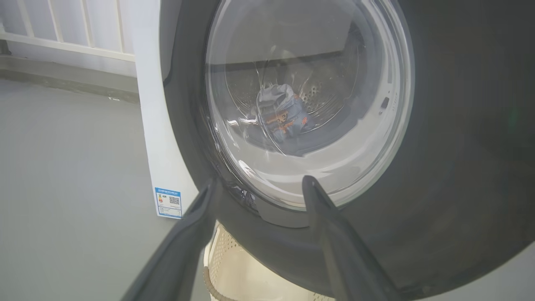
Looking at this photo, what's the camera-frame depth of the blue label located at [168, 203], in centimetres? Roughly 56.4 cm.
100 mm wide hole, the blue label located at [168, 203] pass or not Yes.
